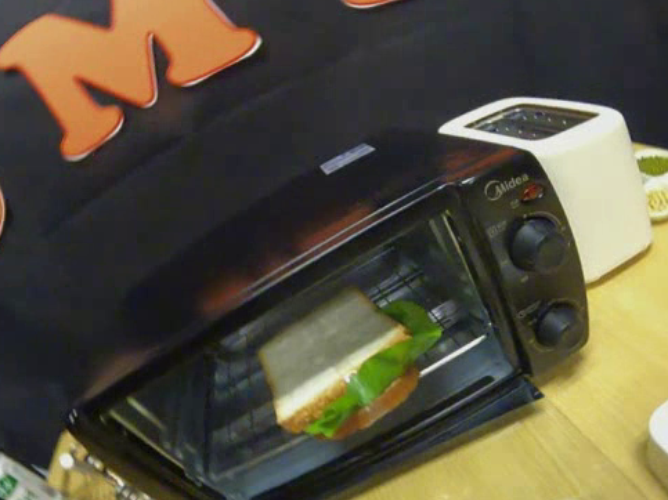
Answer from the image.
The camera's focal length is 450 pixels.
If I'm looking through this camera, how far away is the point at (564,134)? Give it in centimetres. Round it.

33

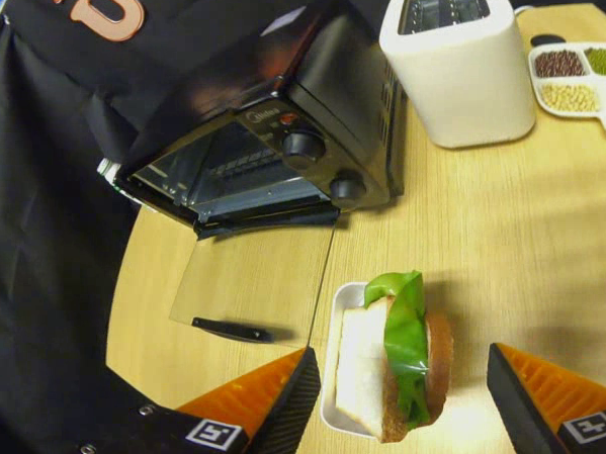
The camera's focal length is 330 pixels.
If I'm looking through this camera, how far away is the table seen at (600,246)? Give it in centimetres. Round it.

21

